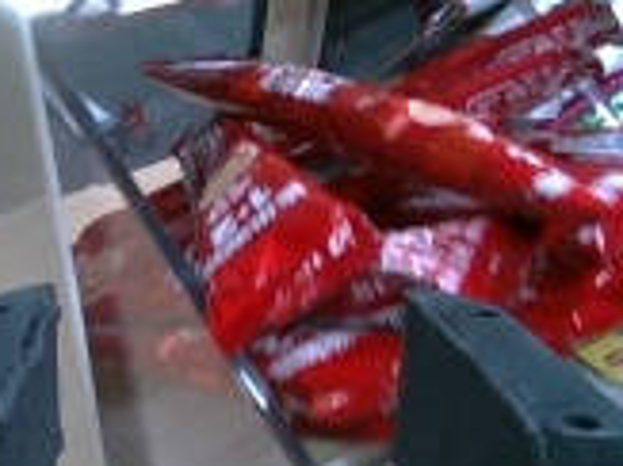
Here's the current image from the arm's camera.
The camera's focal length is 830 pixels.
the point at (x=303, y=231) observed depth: 131mm
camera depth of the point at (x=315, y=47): 260mm
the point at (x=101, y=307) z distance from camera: 158mm
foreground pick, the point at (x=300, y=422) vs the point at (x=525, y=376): The point at (x=525, y=376)
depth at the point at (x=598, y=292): 160mm
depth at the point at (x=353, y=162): 169mm
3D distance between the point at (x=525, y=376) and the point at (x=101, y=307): 97mm
